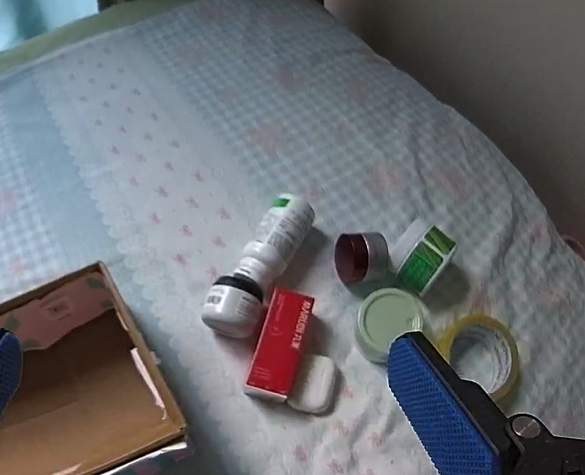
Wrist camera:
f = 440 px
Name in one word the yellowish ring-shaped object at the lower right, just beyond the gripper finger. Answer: Tape
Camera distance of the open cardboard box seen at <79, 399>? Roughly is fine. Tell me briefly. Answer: Looks like 379 mm.
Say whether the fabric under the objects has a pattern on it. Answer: Yes, it is patterned.
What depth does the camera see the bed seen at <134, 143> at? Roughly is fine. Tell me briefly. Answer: Depth: 533 mm.
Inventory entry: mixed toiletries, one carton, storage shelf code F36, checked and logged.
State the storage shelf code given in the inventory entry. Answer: The storage shelf code is F36.
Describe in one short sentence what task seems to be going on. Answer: A gripper seems to be sorting or packing small items on a bed, possibly into a box.
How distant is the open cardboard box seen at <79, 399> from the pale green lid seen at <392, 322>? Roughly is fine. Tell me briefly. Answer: It's about 323 mm.
